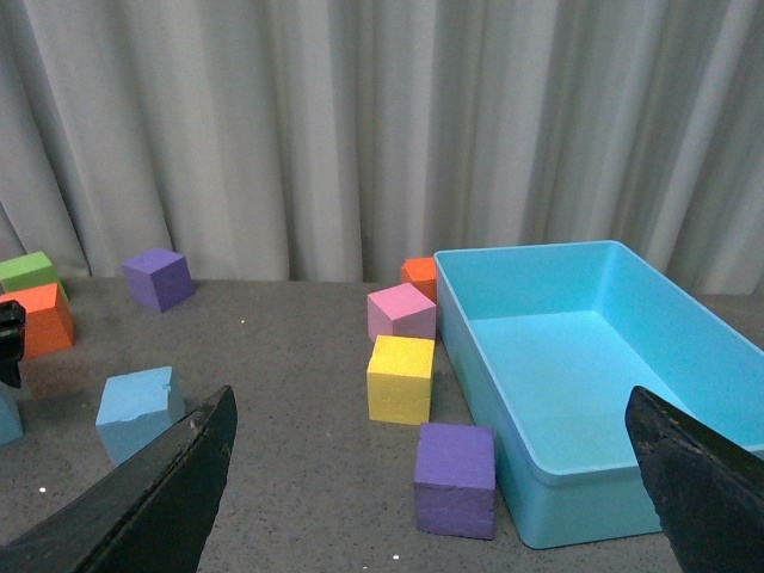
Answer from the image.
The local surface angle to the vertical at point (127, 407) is 89°.
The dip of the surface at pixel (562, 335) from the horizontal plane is 1°.
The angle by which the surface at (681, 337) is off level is 87°.
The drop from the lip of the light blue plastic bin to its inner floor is 9.5 centimeters.
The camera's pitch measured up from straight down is 60°.
